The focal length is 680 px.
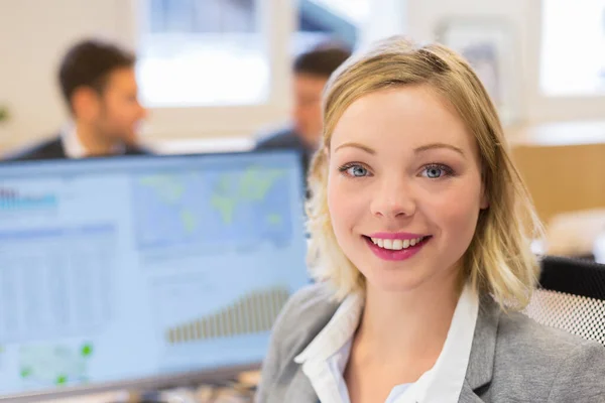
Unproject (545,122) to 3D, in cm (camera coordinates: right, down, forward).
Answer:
(132, -43, 370)

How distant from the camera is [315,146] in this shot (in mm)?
1503

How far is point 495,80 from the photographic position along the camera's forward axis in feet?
11.5

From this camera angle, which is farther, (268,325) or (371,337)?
(268,325)

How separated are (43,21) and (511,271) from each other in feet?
8.18

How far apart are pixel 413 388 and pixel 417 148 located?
0.29 m

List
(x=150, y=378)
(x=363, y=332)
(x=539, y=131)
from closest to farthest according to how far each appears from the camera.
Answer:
(x=363, y=332) < (x=150, y=378) < (x=539, y=131)

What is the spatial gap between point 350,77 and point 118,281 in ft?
1.77

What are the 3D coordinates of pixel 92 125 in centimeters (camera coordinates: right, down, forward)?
(-78, -28, 253)

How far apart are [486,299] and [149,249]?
56 cm

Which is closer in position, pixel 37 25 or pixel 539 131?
pixel 37 25

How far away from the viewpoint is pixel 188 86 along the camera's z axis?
10.3 feet

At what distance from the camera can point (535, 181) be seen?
2.33 m

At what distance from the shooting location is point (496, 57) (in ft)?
11.6

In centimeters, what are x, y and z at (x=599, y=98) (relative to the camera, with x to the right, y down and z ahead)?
(168, -58, 385)

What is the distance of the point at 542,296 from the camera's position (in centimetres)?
86

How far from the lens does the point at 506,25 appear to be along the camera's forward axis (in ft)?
11.6

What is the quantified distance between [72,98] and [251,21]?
1.04m

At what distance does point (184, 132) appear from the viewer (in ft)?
10.1

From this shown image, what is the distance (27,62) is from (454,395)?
2.51m

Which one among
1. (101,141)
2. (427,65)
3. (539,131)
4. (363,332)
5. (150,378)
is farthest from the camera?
(539,131)

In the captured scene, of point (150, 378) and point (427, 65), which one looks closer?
point (427, 65)

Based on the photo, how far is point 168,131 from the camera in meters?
3.07
